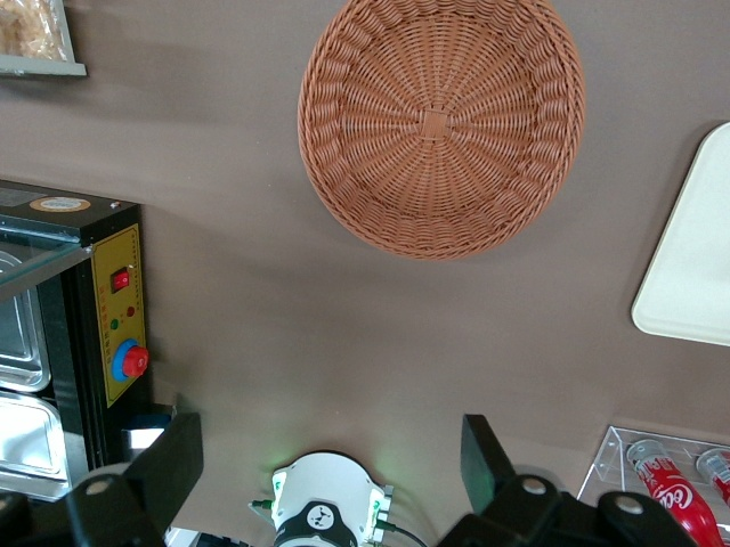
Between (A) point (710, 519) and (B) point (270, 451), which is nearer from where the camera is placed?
(A) point (710, 519)

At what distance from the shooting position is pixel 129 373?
0.592 metres

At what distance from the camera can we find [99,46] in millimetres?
507

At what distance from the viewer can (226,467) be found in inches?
29.73

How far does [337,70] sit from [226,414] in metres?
0.537

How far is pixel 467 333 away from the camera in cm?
60.8

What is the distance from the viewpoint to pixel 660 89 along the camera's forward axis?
1.543 feet

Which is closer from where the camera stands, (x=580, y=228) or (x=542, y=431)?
(x=580, y=228)

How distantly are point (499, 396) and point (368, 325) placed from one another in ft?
0.717

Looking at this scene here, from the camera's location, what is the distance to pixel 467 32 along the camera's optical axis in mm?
458

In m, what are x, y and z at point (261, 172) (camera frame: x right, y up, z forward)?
(-0.132, 0.132, 0.547)

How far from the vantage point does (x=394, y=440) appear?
0.696 meters

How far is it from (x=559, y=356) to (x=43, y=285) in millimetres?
634

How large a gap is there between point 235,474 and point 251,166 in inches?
20.81

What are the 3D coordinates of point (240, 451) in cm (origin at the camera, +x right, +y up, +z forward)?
(-21.4, -28.9, 73.8)

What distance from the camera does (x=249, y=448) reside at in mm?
732

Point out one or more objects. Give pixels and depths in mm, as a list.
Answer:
- basket [441, 120]: 495 mm

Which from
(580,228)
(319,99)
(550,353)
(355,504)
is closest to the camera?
(319,99)
